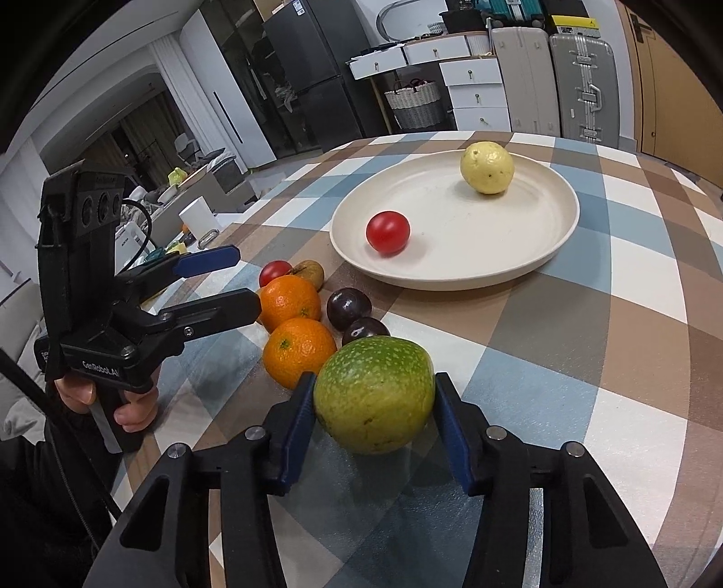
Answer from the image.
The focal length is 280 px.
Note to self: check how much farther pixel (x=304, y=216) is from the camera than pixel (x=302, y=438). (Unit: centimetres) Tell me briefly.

Looks like 24.8 cm.

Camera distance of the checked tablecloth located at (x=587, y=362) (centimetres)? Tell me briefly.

Close to 11.4 cm.

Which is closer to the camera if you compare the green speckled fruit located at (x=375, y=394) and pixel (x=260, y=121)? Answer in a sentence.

The green speckled fruit located at (x=375, y=394) is closer to the camera.

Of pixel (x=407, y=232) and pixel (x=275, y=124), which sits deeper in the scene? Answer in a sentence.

Pixel (x=275, y=124) is more distant.

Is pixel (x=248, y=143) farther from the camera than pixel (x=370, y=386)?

Yes.

